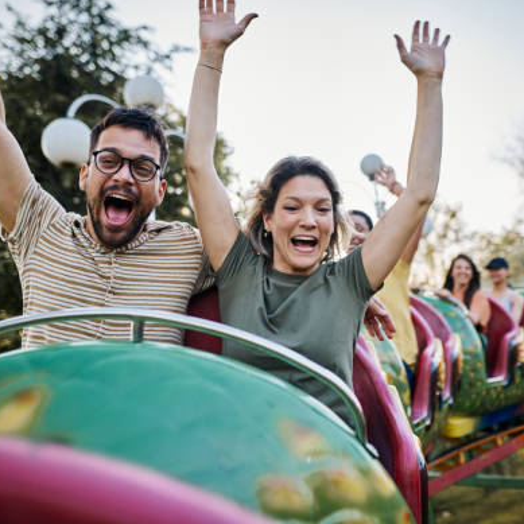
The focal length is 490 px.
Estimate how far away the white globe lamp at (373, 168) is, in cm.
488.7
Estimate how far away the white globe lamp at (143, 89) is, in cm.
398.8
